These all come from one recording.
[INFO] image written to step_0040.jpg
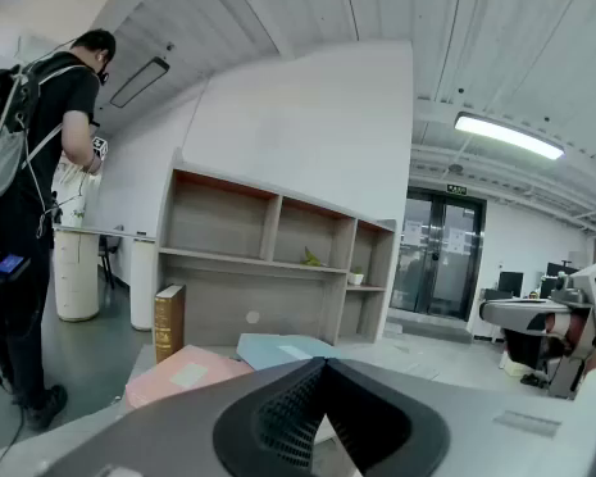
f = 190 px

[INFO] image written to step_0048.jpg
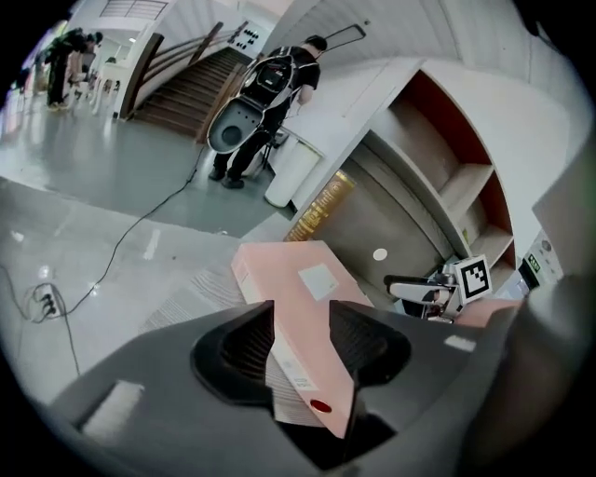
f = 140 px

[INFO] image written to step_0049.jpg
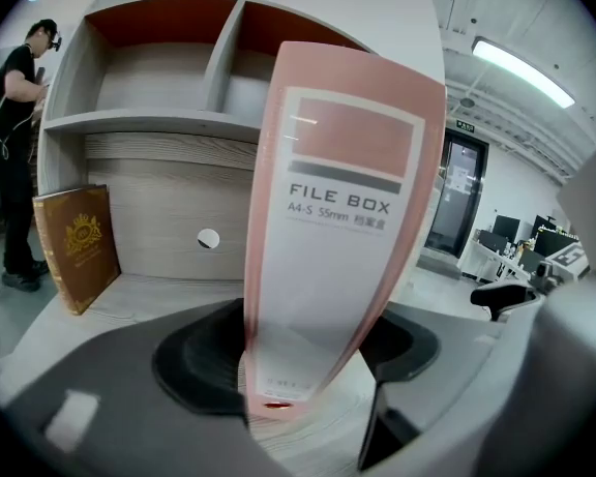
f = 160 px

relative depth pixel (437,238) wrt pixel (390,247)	2503 mm
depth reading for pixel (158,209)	258 mm
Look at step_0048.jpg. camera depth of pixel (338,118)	1318 mm
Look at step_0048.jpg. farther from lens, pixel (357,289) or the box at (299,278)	pixel (357,289)
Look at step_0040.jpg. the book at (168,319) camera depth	420 mm
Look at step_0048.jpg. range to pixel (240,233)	1026 mm
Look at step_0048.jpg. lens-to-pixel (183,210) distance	820 mm
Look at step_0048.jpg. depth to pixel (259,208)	1425 mm
